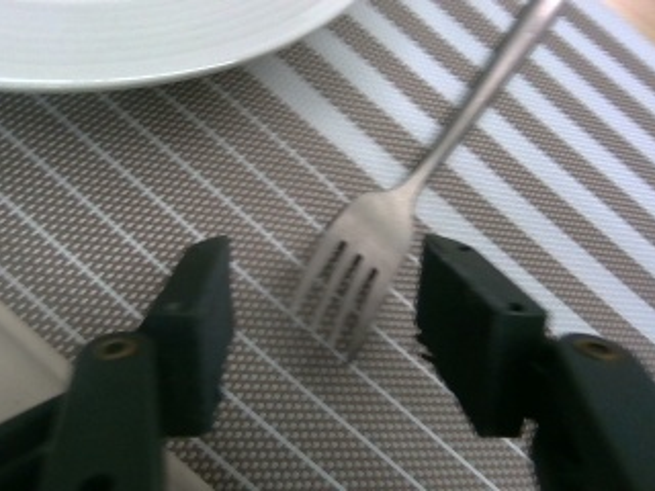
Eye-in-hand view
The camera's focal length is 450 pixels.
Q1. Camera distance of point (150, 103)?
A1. 4.7 in.

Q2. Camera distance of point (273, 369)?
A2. 4.4 in.

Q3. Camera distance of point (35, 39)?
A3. 3.2 in.

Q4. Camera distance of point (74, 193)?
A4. 4.2 in.

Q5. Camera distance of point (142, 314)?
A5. 4.1 in.

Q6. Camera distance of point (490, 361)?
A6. 2.9 in.

